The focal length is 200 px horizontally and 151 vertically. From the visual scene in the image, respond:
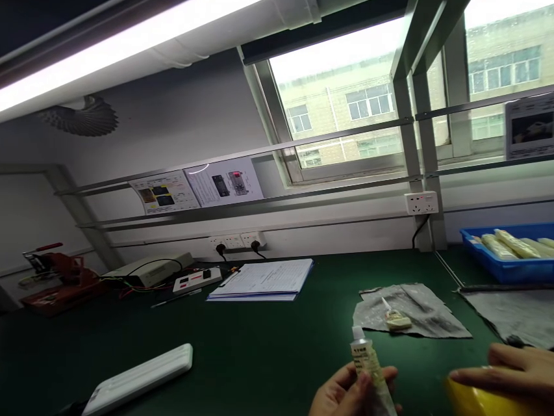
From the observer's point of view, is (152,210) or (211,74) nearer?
(211,74)

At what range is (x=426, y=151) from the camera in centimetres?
51.4

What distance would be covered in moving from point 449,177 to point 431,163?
0.207m

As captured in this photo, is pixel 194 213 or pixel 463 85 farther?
pixel 194 213

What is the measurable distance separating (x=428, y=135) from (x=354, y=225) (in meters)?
0.488

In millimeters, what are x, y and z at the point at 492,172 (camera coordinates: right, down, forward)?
(733, -165, 543)

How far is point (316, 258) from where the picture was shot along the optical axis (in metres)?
0.887

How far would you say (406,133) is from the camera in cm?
51.6

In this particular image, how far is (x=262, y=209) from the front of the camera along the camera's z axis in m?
0.868

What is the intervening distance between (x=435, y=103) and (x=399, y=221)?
589 mm

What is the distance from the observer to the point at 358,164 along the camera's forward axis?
0.750m

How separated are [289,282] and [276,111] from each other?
2.683ft

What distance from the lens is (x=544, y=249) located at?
36.5 centimetres

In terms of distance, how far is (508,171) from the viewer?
0.514 metres

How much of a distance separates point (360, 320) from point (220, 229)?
2.535 ft

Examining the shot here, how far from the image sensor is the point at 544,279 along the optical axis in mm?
317

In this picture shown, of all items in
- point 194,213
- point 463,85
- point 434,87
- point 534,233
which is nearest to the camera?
point 534,233

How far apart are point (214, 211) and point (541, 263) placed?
1035 mm

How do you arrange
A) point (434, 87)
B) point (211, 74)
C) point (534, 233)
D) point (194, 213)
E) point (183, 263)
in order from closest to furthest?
point (534, 233) → point (434, 87) → point (211, 74) → point (194, 213) → point (183, 263)

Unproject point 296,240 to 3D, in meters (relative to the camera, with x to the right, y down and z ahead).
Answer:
(0.091, 0.188, 0.900)

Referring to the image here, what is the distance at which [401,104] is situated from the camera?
0.497 metres

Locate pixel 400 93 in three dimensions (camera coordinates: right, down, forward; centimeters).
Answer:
(33.3, -41.3, 48.6)
